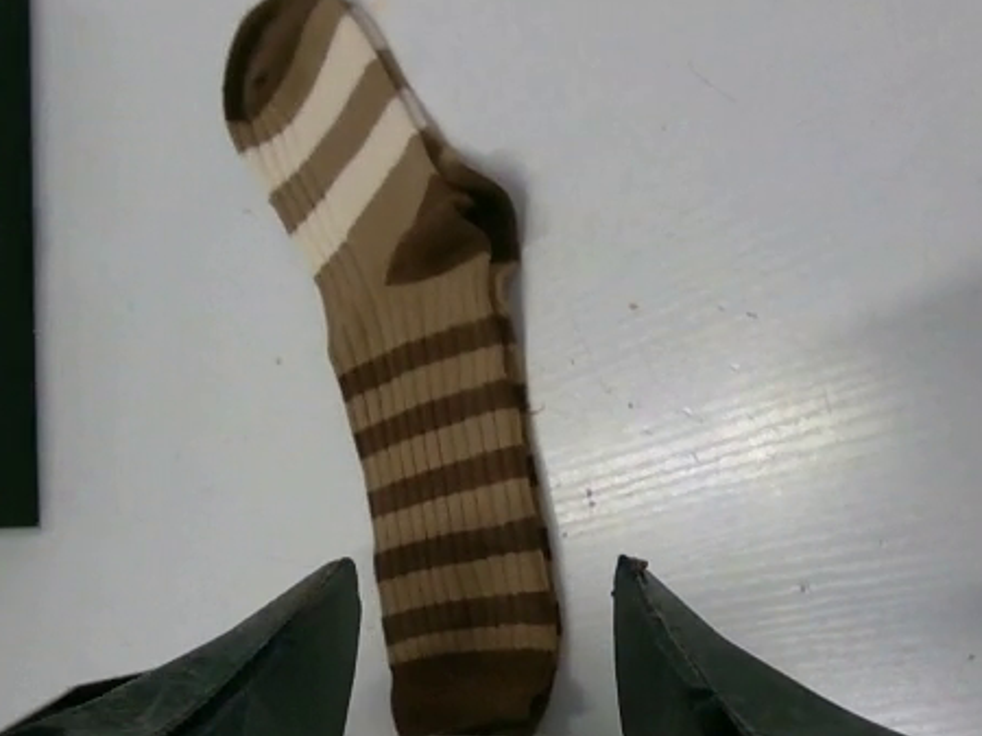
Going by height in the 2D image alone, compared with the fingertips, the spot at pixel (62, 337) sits higher.
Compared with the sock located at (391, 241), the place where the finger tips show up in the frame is lower.
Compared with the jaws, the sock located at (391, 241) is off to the left.
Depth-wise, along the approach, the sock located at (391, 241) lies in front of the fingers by 0.196 m.
